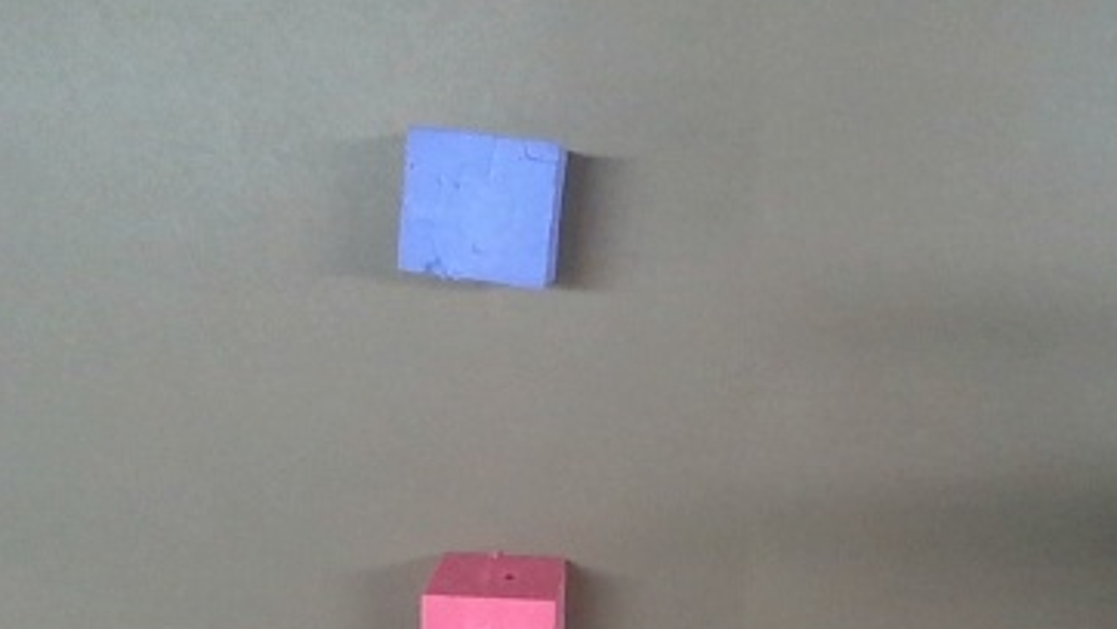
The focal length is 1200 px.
width of the purple-blue cube in scene ... 6 centimeters
the pink block at (495,605) depth from viewpoint ... 53 centimeters
